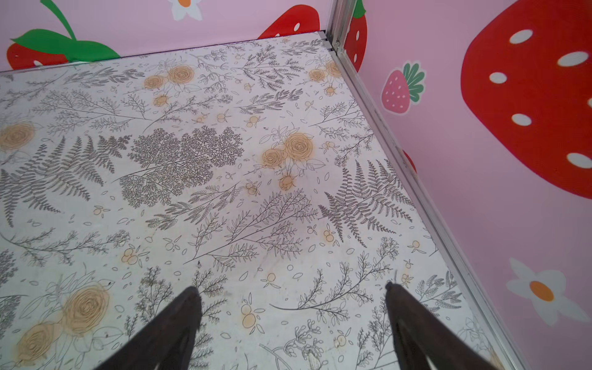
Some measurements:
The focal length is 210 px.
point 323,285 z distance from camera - 22.7 centimetres
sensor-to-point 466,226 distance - 27.3 centimetres
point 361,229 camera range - 25.5 centimetres
